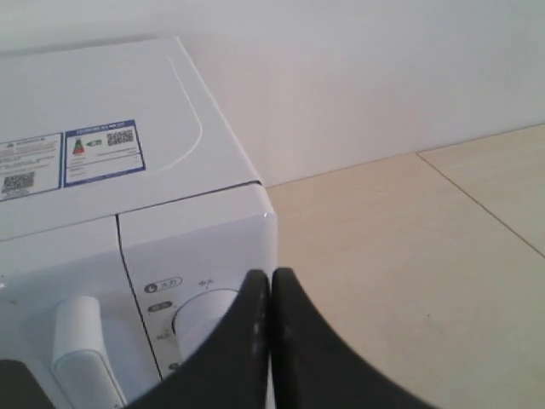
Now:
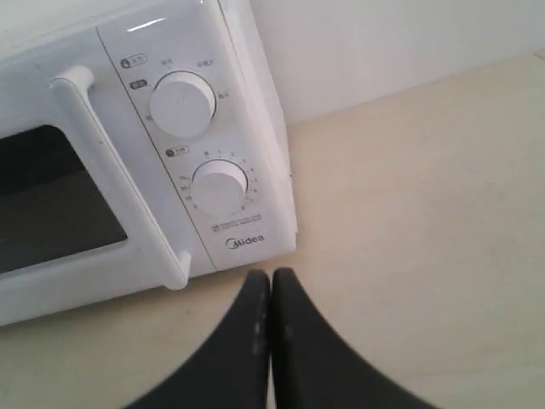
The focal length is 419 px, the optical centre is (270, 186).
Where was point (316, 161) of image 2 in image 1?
hidden
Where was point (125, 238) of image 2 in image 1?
out of view
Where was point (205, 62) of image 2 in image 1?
hidden
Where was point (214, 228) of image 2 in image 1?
out of view
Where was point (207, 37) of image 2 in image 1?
[260, 255]
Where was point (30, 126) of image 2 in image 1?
out of view
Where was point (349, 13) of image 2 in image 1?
[278, 108]
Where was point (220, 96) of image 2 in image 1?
hidden
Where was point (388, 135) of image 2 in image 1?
[316, 237]
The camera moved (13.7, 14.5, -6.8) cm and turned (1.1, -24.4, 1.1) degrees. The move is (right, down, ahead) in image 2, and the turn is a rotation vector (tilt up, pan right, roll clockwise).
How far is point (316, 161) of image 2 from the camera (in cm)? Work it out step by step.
Match in image 1: hidden, so can't triangulate
Depth ≈ 56.4 cm
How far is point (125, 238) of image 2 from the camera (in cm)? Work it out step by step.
Match in image 1: out of view, so can't triangulate
Depth ≈ 36.4 cm
